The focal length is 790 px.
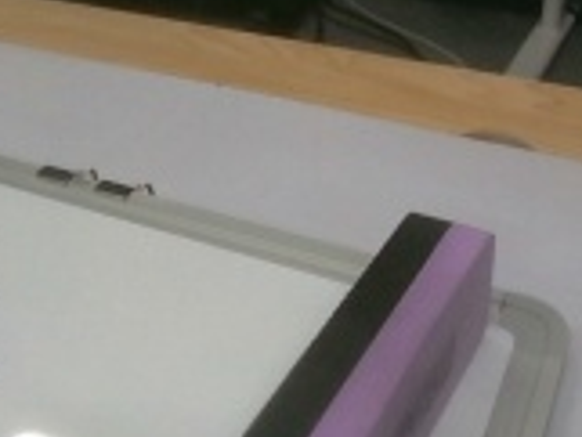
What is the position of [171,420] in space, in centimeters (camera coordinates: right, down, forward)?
(-3.9, 6.7, 26.1)

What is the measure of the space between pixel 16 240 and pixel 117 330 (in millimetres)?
76

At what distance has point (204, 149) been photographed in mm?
395

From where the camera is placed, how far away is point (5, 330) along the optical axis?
0.974 ft

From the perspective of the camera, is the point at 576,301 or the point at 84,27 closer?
the point at 576,301

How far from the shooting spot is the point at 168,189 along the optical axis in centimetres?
37.1

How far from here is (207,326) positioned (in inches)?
11.44

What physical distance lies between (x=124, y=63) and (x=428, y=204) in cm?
25.3

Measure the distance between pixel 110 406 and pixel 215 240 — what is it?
0.282 ft

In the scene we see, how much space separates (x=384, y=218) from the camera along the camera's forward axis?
0.34 metres

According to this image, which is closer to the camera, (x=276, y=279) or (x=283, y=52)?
(x=276, y=279)

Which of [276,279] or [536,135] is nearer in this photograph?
[276,279]

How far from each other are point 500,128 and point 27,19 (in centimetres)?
35.6

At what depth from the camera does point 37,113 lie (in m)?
0.43

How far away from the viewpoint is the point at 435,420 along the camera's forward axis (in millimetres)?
250

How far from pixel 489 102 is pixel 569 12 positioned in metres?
1.52

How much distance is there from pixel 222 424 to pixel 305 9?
176.9 centimetres

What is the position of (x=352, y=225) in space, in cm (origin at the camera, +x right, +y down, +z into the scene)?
(2.6, 0.3, 34.1)

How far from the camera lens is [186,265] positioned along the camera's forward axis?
1.039ft

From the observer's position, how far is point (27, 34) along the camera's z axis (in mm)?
555

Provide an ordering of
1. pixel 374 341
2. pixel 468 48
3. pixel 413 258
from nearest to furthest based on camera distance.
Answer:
pixel 374 341 < pixel 413 258 < pixel 468 48

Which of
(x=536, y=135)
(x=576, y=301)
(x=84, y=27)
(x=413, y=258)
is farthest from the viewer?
(x=84, y=27)

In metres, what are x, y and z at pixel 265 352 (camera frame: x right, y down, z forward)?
(-0.009, 0.047, 0.280)
